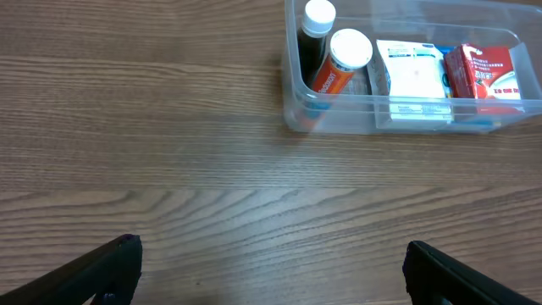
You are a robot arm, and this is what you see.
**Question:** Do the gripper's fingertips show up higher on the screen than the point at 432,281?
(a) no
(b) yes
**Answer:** b

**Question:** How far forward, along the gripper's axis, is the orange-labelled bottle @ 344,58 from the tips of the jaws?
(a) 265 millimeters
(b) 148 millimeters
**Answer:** b

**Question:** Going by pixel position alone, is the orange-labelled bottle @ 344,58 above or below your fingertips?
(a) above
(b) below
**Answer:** a

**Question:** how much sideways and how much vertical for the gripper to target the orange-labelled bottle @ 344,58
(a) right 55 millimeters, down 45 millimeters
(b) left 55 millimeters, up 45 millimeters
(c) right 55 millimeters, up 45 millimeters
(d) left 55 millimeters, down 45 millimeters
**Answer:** c

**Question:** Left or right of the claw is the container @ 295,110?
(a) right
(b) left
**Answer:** a

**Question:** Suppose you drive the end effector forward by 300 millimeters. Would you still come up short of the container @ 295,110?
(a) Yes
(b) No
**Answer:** b

